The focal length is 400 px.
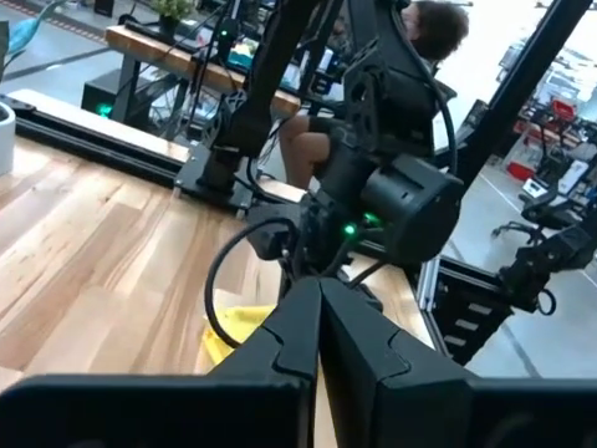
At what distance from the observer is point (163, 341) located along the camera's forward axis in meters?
0.402

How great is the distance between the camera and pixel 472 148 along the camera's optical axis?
0.629 meters

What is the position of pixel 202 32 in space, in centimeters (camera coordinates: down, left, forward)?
(-92.2, 46.7, 193.0)

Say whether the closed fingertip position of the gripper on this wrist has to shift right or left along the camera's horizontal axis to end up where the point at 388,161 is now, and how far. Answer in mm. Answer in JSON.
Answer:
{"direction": "right", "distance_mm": 65}

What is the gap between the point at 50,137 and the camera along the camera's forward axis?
627 millimetres

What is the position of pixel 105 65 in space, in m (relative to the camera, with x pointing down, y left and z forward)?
(-1.546, 1.888, 3.860)

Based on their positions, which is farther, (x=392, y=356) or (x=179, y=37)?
(x=179, y=37)

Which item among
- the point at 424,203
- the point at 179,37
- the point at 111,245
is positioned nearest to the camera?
the point at 424,203

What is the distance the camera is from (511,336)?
2543mm

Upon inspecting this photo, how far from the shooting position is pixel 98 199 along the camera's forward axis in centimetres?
56.1

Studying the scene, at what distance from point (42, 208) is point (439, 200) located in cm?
47.2

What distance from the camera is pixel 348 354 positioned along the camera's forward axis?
73mm

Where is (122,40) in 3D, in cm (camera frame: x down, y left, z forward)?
(-70.6, 67.9, 152.7)

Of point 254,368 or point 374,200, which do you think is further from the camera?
point 374,200

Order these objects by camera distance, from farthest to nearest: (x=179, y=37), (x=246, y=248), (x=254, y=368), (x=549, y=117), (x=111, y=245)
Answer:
(x=549, y=117) → (x=179, y=37) → (x=246, y=248) → (x=111, y=245) → (x=254, y=368)

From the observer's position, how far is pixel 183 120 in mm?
2616

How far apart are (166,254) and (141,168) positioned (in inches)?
8.08

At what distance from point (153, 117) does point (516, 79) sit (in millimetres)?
2059

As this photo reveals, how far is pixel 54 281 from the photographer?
1.346ft

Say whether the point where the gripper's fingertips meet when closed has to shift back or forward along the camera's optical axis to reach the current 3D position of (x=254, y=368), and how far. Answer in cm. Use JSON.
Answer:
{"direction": "back", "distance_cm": 5.0}

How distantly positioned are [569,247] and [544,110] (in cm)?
512.5

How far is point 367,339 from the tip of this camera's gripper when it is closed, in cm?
4.0

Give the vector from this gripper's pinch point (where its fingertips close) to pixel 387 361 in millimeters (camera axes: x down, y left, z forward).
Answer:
(1, -7, -47)

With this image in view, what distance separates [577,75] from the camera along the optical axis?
4.676m

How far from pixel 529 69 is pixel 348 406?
64.1 centimetres

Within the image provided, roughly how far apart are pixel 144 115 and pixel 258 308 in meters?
1.831

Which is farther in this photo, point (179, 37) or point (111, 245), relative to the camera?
point (179, 37)
